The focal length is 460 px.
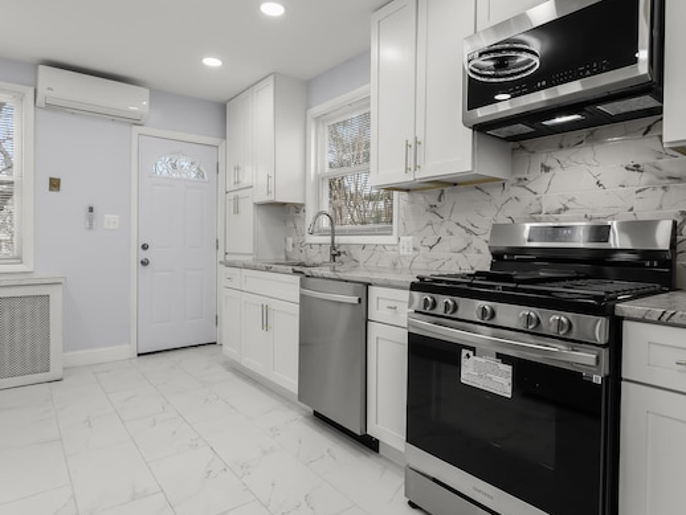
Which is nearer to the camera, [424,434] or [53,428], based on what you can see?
[424,434]

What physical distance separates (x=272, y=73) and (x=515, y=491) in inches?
139

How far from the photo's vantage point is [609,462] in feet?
4.34

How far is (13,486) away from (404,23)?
2984 millimetres

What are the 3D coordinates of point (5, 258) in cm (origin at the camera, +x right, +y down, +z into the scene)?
(-272, 1, 378)

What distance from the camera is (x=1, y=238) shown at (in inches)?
149

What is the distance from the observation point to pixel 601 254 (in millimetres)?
1875

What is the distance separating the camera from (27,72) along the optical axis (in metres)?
3.75

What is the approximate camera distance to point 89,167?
4064 millimetres

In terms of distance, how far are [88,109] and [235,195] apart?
55.6 inches

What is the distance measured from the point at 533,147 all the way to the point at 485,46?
1.92 ft

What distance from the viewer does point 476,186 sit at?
2.58 meters

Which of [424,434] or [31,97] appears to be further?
[31,97]

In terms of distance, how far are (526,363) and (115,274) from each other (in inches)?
152

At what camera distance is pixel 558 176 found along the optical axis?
2170mm

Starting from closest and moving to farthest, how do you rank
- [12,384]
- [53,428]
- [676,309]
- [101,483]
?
1. [676,309]
2. [101,483]
3. [53,428]
4. [12,384]

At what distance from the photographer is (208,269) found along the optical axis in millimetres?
4771

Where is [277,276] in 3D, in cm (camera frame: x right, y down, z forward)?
(-44, 12, 312)

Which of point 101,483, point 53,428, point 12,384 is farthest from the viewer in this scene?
point 12,384

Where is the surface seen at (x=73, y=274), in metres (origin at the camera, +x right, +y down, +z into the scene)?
(-2.33, 0.15, 4.03)

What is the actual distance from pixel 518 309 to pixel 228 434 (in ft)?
6.14
